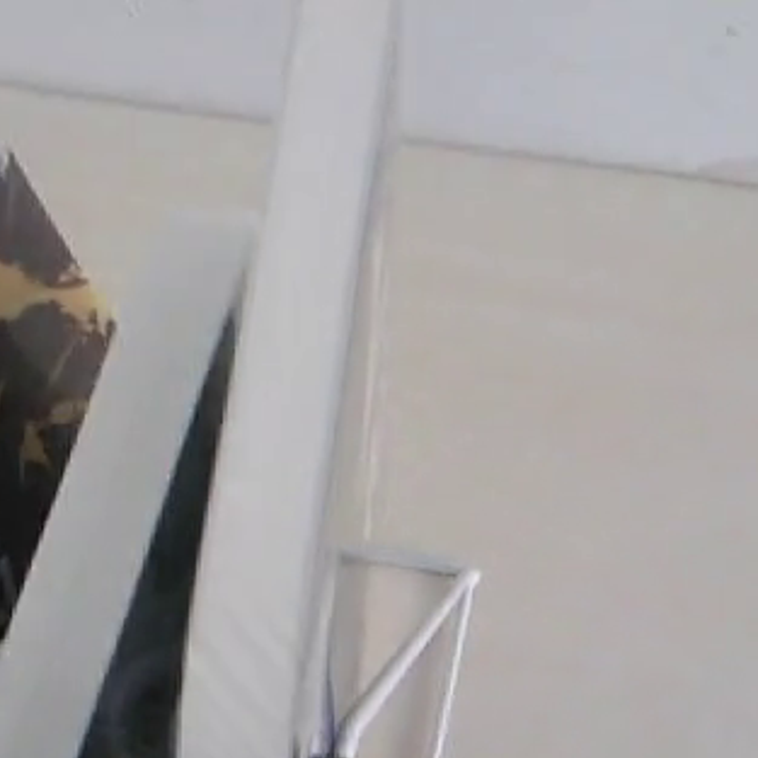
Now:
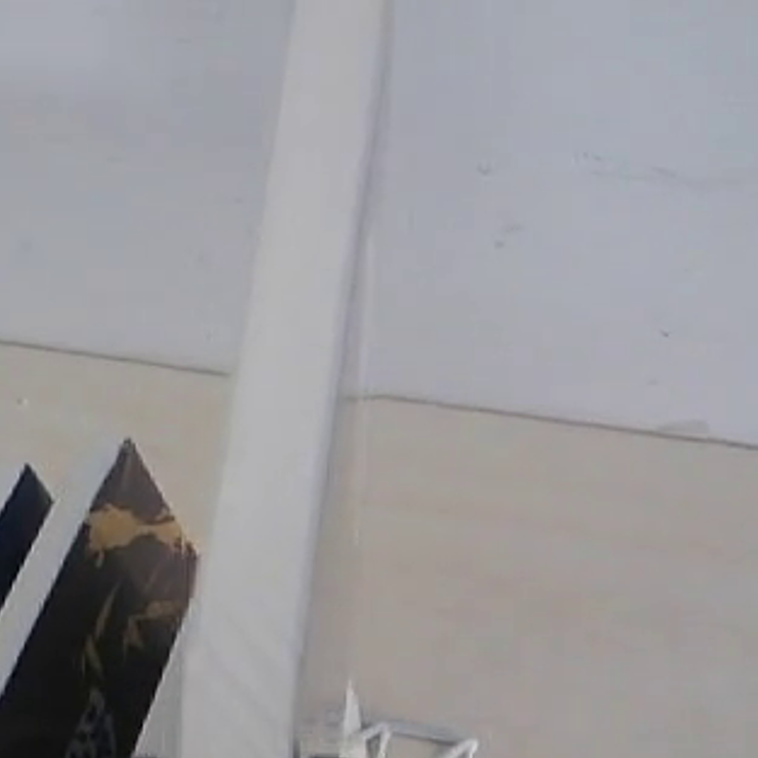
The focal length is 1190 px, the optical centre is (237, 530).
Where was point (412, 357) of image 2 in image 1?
[395, 86]
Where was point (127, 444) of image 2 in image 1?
[6, 158]
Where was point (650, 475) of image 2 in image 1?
[686, 234]
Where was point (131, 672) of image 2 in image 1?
[30, 494]
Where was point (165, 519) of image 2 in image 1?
[74, 282]
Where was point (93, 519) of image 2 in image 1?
out of view
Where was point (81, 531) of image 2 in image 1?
out of view
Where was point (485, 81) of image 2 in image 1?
out of view
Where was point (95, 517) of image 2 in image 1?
out of view
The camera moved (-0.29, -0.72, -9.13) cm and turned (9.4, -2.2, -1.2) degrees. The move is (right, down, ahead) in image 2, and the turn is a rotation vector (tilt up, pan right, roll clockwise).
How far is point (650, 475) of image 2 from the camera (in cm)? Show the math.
Same point in image 1: (686, 234)
Lens distortion: small
With the camera's turn undone = (686, 234) rotated by (-9.4, 2.2, 1.2) degrees = (731, 442)
Shift in x = 731 - 650 = 81 px
Pixels from centre = 731 - 237 = 494 px
Depth = (focal length · move right - pixels from centre · move ahead) / shift = (1190 · (-0.29) - 494 · (-9.13)) / 81 = (-345.1 - (-4510.22)) / 81 = 4165.12 / 81 = 51.4 cm
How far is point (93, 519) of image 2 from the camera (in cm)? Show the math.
Same point in image 1: out of view, so can't triangulate
Depth by eye ≈ 31.6 cm
